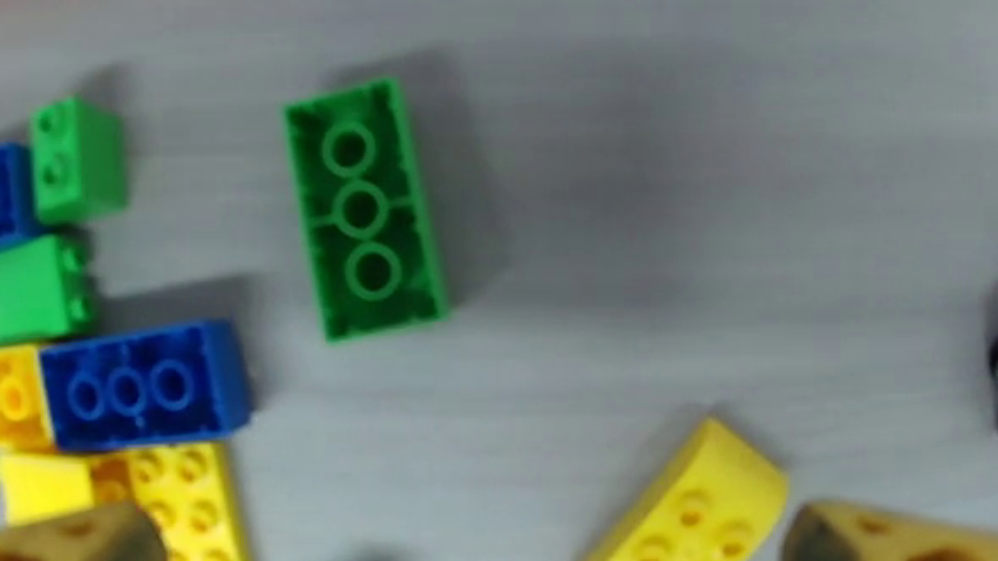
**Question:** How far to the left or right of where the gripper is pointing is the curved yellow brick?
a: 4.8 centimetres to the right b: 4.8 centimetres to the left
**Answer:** a: 4.8 centimetres to the right

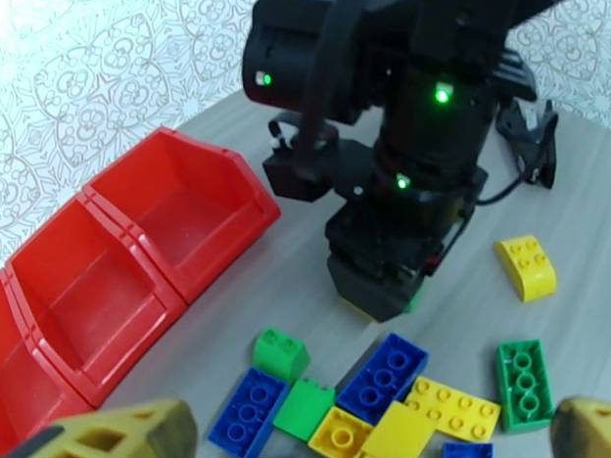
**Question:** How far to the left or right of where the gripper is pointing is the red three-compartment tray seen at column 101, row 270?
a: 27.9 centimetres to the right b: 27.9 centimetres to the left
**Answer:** b: 27.9 centimetres to the left

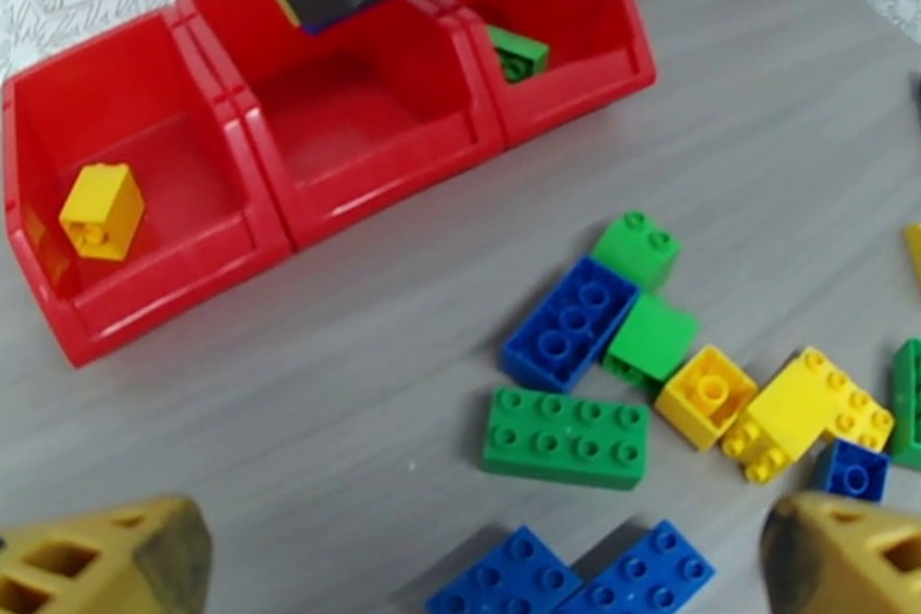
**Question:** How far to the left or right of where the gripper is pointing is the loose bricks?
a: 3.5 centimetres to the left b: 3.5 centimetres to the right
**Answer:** b: 3.5 centimetres to the right

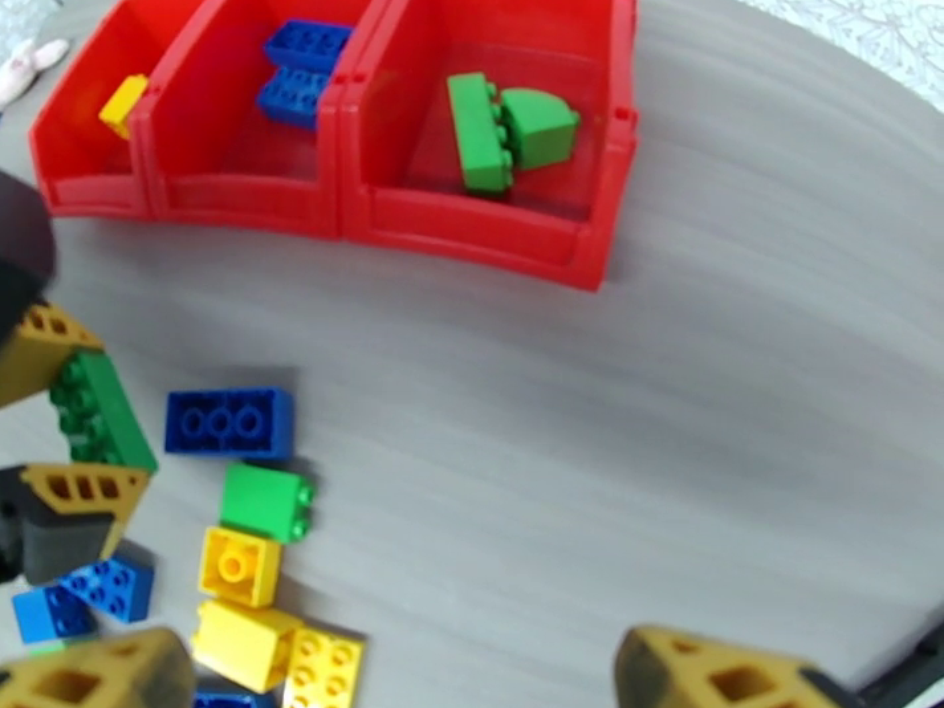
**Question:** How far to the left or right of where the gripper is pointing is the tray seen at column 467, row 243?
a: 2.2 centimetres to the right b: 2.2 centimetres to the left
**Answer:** a: 2.2 centimetres to the right

